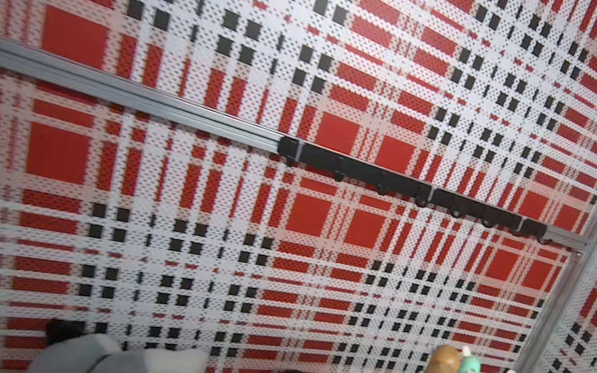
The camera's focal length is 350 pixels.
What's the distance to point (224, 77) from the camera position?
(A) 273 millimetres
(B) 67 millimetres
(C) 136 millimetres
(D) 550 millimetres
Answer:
D
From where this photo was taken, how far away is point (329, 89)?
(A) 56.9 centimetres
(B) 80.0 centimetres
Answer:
A
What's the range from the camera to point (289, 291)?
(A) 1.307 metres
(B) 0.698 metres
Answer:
B
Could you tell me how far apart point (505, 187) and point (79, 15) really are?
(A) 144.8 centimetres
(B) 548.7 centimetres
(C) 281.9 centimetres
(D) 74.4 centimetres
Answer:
D
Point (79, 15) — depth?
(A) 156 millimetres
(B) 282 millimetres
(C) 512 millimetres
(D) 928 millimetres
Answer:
C
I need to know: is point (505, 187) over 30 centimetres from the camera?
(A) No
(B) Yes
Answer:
B
